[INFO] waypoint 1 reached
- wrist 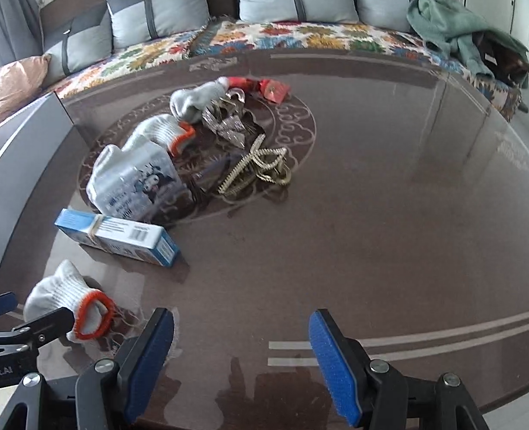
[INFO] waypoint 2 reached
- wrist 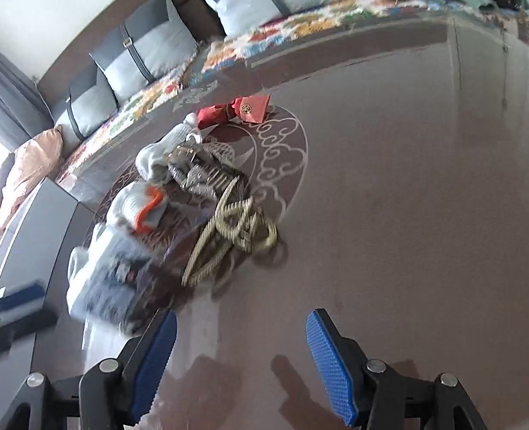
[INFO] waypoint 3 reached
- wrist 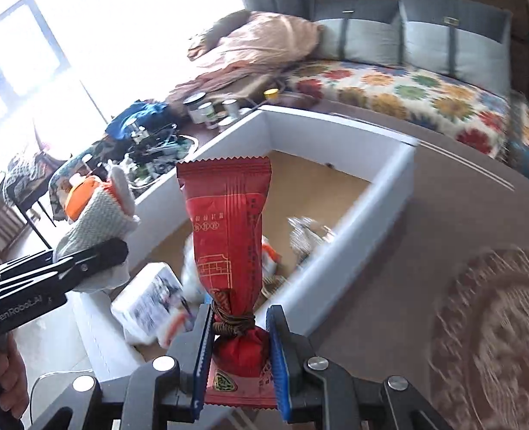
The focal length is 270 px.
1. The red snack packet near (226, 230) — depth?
10.4 centimetres
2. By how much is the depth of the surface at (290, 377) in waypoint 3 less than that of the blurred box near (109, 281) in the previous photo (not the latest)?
13.4 centimetres
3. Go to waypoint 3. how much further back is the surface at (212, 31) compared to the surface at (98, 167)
44.8 centimetres
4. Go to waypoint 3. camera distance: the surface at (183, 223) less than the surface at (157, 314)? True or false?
false
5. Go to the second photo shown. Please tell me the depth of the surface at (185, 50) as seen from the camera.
107.3 centimetres
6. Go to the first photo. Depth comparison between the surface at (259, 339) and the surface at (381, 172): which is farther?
the surface at (381, 172)
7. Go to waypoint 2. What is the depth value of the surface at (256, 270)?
19.4 centimetres
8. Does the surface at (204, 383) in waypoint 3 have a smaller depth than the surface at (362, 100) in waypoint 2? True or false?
true
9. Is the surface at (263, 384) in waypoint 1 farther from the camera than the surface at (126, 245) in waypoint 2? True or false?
false
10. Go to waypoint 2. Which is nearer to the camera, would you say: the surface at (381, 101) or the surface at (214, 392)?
the surface at (214, 392)
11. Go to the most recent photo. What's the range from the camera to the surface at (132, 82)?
249.1 centimetres
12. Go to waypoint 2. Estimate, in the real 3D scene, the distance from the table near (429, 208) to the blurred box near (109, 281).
26.4 centimetres
